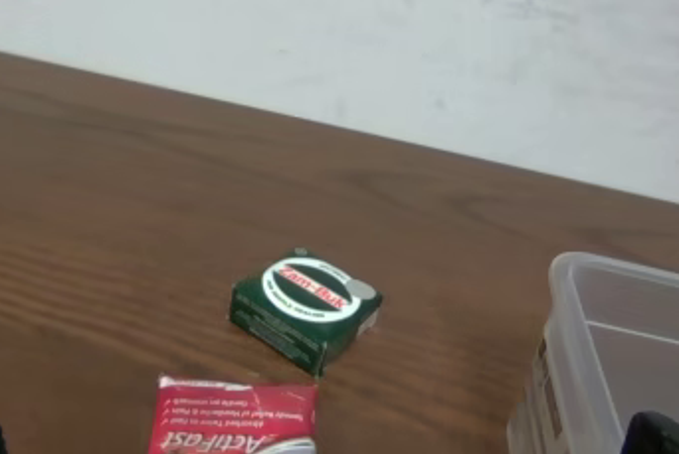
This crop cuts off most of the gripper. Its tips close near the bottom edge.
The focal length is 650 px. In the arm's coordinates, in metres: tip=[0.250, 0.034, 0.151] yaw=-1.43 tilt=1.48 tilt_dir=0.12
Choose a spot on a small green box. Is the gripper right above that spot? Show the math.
Small green box: pixel (301, 306)
Spot straight below the gripper: below the picture
Gap right in the picture ≈ 0.027 m
Gap up in the picture ≈ 0.205 m
Picture right, in the arm's axes = (cos(yaw), sin(yaw)) = (cos(-1.43), sin(-1.43)) = (0.140, -0.990)
Picture up, in the arm's axes = (-sin(yaw), cos(yaw)) = (0.990, 0.140)
Move = gap right * picture right + gap up * picture up = 0.027 * (0.140, -0.990) + 0.205 * (0.990, 0.140) = (0.207, 0.002) m
Target = tip + move = (0.250, 0.034) + (0.207, 0.002) = (0.457, 0.036) m
Length of the move = sqrt(0.207^2 + 0.002^2) = 0.207 m
Lined up (within 0.02 m)? 0.207 >= 0.02, so no
